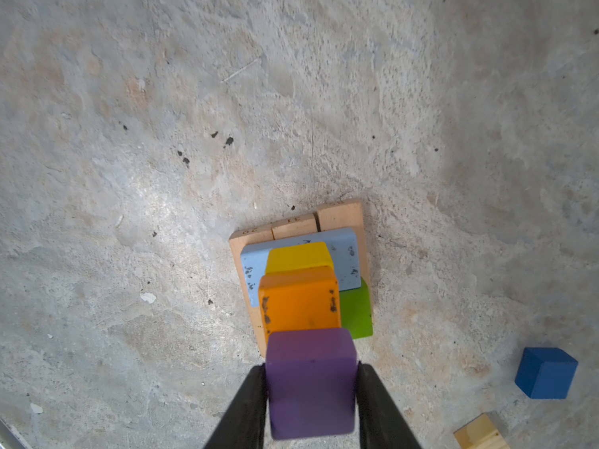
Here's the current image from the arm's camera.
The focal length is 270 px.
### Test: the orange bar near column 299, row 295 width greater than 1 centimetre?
Yep

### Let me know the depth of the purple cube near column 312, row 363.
85 millimetres

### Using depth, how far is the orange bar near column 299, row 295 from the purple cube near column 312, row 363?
21 millimetres

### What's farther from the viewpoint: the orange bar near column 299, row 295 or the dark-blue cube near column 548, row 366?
The dark-blue cube

